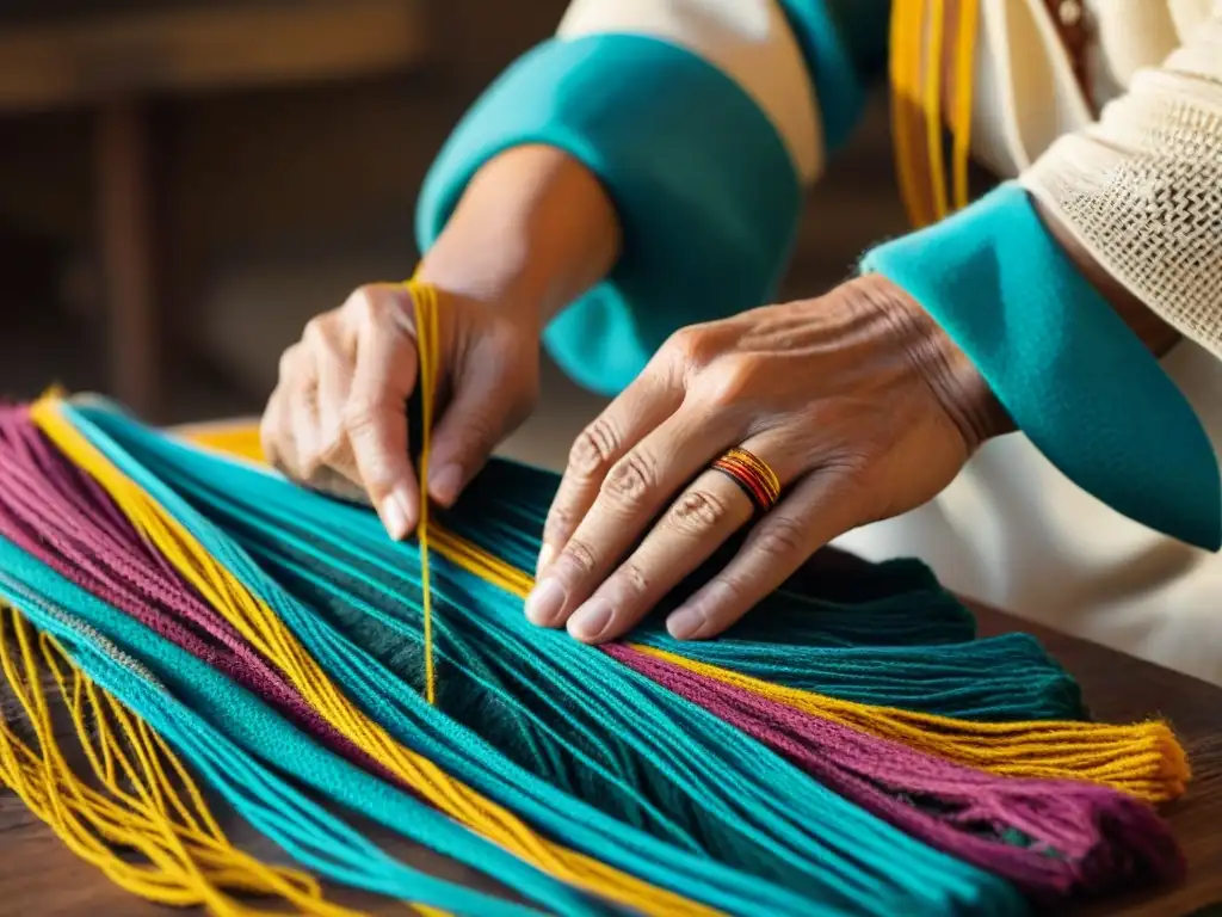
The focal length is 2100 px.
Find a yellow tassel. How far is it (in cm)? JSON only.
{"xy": [945, 737], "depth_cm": 59.9}
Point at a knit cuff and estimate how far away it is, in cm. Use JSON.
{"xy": [655, 189], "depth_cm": 82.1}
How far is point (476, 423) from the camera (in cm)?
73.1
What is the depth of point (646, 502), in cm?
65.2
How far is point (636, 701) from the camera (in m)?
0.612
